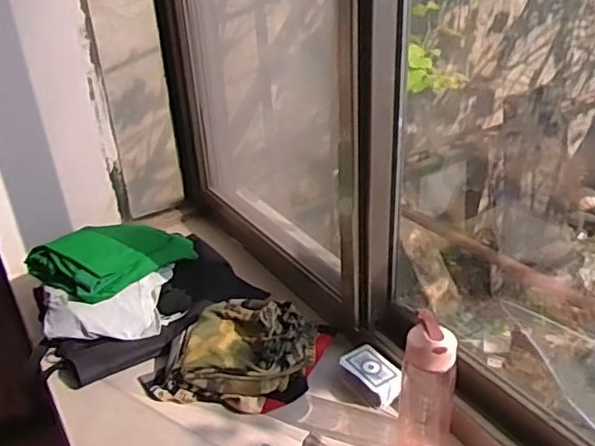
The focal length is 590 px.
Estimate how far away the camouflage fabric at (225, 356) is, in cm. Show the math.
Edge pixels: (142, 383), (330, 337)
Actual span ≈ 30.5 cm
Span in pixels = √((330 − 142)² + (383 − 337)²) = 194 px
Distance from the camera = focal length × actual span ÷ span in pixels = 590 × 30.5 ÷ 194 = 92.8 cm
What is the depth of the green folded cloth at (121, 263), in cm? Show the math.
Edge pixels: (25, 263), (196, 253)
Actual span ≈ 32.0 cm
Span in pixels = √((196 − 25)² + (263 − 253)²) = 171 px
Distance from the camera = focal length × actual span ÷ span in pixels = 590 × 32.0 ÷ 171 = 110.4 cm
